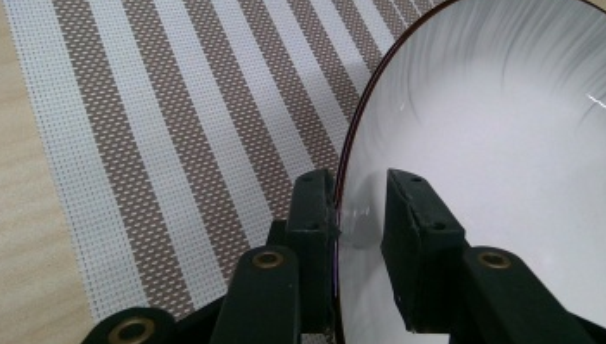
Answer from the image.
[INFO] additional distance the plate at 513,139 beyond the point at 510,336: 94 mm
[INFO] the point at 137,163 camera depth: 130 mm
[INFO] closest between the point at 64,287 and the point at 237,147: the point at 64,287
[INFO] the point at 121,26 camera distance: 148 mm
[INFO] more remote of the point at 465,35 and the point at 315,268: the point at 465,35
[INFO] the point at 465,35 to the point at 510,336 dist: 96 mm
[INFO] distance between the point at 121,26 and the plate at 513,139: 158 mm
